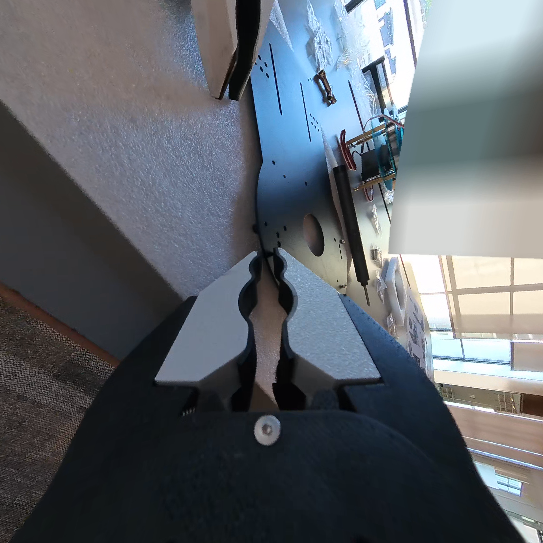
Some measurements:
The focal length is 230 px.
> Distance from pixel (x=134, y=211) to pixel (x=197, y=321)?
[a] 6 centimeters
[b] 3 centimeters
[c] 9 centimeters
[a] 6 centimeters
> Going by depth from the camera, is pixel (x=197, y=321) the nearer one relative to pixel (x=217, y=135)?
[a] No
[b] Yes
[b] Yes
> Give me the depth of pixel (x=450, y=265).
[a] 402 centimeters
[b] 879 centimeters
[a] 402 centimeters
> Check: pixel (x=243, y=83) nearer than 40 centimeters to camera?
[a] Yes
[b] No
[a] Yes
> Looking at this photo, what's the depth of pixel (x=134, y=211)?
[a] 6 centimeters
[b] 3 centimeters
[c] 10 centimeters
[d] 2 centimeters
[c] 10 centimeters
